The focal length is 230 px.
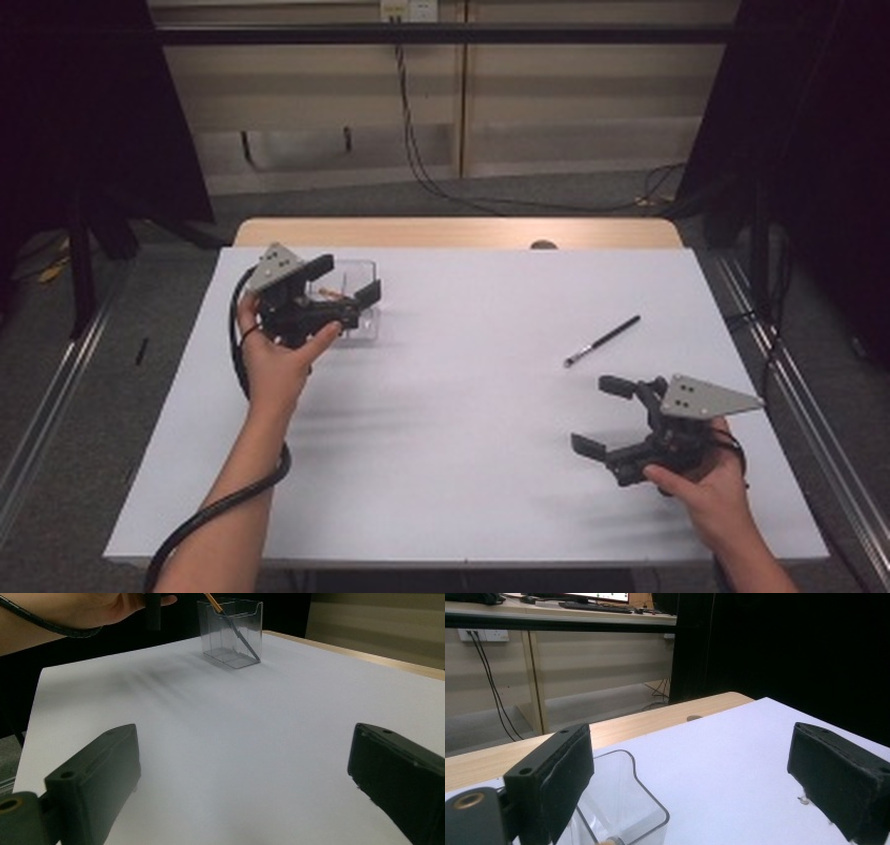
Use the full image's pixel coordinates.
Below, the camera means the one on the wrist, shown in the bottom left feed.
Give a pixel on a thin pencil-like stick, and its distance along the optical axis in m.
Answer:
[232, 624], 0.365 m

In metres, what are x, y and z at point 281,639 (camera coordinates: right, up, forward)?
(0.135, 0.180, 0.525)

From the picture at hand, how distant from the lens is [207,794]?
0.616ft

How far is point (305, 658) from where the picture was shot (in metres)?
0.417

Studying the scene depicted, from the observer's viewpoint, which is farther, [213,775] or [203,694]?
[203,694]

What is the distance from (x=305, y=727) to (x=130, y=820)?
0.188 m

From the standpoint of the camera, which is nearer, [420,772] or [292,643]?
[420,772]

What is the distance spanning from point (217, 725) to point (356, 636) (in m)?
1.426

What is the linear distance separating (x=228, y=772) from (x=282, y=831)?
0.067 meters

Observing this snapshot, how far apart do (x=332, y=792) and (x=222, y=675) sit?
0.256 m

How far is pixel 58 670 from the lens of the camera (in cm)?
46.2

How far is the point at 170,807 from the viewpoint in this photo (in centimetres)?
18.0

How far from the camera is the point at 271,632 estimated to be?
651 mm

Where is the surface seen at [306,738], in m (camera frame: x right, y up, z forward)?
(0.085, -0.020, 0.235)

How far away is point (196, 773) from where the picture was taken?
207 mm

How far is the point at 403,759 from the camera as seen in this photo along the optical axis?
66mm

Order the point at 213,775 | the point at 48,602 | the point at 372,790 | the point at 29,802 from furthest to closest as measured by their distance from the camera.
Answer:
the point at 48,602 → the point at 213,775 → the point at 372,790 → the point at 29,802

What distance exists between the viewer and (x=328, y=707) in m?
0.280
